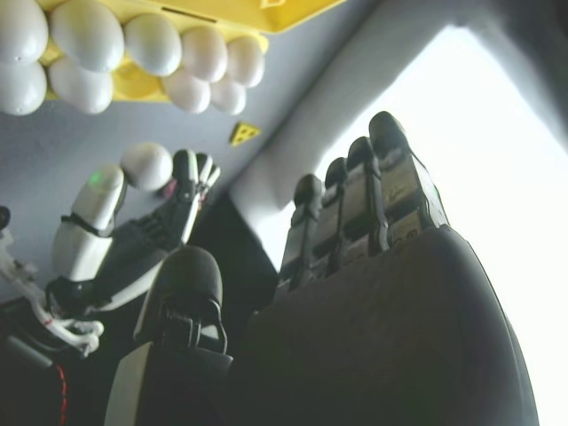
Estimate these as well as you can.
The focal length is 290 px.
Input: What's the depth to the spot at (81, 62) (cm)? Number only.
Output: 16.9
Input: Range to the spot at (86, 134) (cm)? Number only.
Output: 28.2
Input: is the spot at (217, 97) behind the spot at (224, 65) depth-wise
True or false?
Output: true
